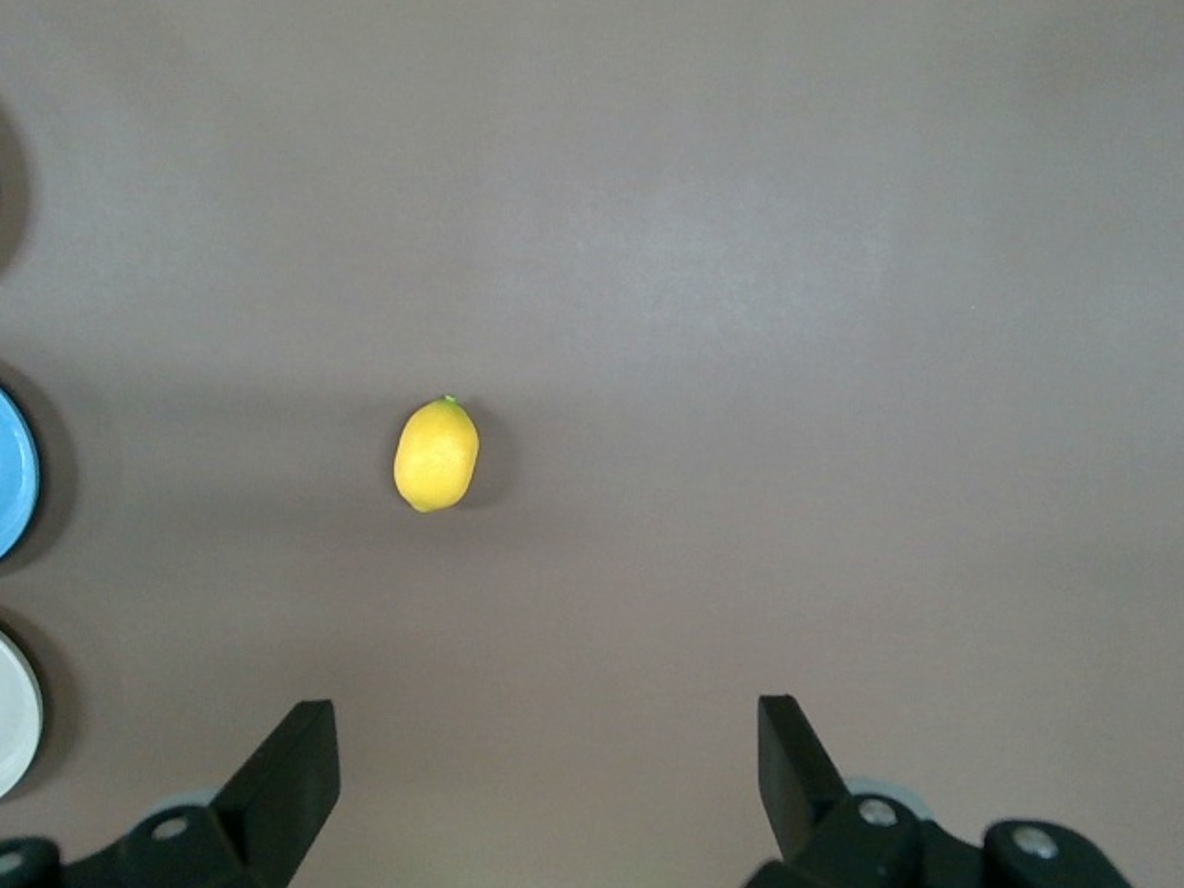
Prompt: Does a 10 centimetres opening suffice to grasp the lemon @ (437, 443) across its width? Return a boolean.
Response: true

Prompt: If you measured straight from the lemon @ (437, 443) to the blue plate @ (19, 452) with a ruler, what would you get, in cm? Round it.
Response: 35 centimetres

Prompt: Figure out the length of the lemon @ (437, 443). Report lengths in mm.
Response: 93 millimetres

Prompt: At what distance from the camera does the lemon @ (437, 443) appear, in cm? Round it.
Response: 54 centimetres

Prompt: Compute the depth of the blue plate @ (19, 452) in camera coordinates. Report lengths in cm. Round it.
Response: 58 centimetres

